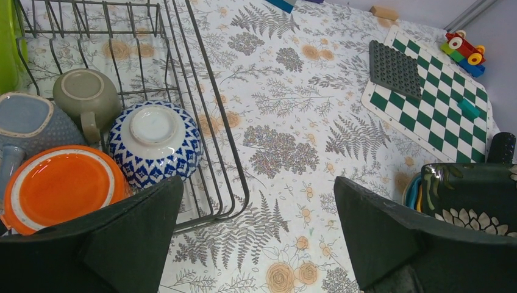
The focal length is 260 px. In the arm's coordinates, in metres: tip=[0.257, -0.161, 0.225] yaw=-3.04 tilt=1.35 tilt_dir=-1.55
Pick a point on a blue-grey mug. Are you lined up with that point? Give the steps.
Blue-grey mug: pixel (24, 122)
Going straight down, the gripper lands at: (203, 236)
Error right in the image: about -0.172 m
Error up in the image: about 0.068 m
Image right, in the arm's axes = (cos(yaw), sin(yaw)) = (cos(-3.04), sin(-3.04)) = (-0.995, -0.101)
Image up, in the arm's axes = (-sin(yaw), cos(yaw)) = (0.101, -0.995)
Move = error right * image right + error up * image up = -0.172 * (-0.995, -0.101) + 0.068 * (0.101, -0.995) = (0.178, -0.050) m
Target = tip + move = (0.257, -0.161) + (0.178, -0.050) = (0.435, -0.211) m
Distance to move = sqrt(0.178^2 + (-0.050)^2) = 0.185 m
Lined up (within 0.02 m)? 0.185 >= 0.02, so no
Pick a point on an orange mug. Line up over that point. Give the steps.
Orange mug: pixel (61, 186)
Going straight down, the gripper lands at: (203, 236)
Error right in the image: about -0.132 m
Error up in the image: about 0.017 m
Image right, in the arm's axes = (cos(yaw), sin(yaw)) = (cos(-3.04), sin(-3.04)) = (-0.995, -0.101)
Image up, in the arm's axes = (-sin(yaw), cos(yaw)) = (0.101, -0.995)
Move = error right * image right + error up * image up = -0.132 * (-0.995, -0.101) + 0.017 * (0.101, -0.995) = (0.133, -0.004) m
Target = tip + move = (0.257, -0.161) + (0.133, -0.004) = (0.390, -0.165) m
Distance to move = sqrt(0.133^2 + (-0.004)^2) = 0.133 m
Lined up already (within 0.02 m)? 0.133 >= 0.02, so no
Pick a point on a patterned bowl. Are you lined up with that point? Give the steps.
Patterned bowl: pixel (155, 143)
Going straight down, the gripper lands at: (203, 236)
Error right in the image: about -0.069 m
Error up in the image: about 0.080 m
Image right, in the arm's axes = (cos(yaw), sin(yaw)) = (cos(-3.04), sin(-3.04)) = (-0.995, -0.101)
Image up, in the arm's axes = (-sin(yaw), cos(yaw)) = (0.101, -0.995)
Move = error right * image right + error up * image up = -0.069 * (-0.995, -0.101) + 0.080 * (0.101, -0.995) = (0.077, -0.073) m
Target = tip + move = (0.257, -0.161) + (0.077, -0.073) = (0.334, -0.234) m
Distance to move = sqrt(0.077^2 + (-0.073)^2) = 0.106 m
Lined up (within 0.02 m)? 0.106 >= 0.02, so no
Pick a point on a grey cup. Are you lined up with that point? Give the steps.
Grey cup: pixel (85, 94)
Going straight down, the gripper lands at: (203, 236)
Error right in the image: about -0.150 m
Error up in the image: about 0.128 m
Image right, in the arm's axes = (cos(yaw), sin(yaw)) = (cos(-3.04), sin(-3.04)) = (-0.995, -0.101)
Image up, in the arm's axes = (-sin(yaw), cos(yaw)) = (0.101, -0.995)
Move = error right * image right + error up * image up = -0.150 * (-0.995, -0.101) + 0.128 * (0.101, -0.995) = (0.162, -0.112) m
Target = tip + move = (0.257, -0.161) + (0.162, -0.112) = (0.419, -0.273) m
Distance to move = sqrt(0.162^2 + (-0.112)^2) = 0.197 m
Lined up (within 0.02 m)? 0.197 >= 0.02, so no
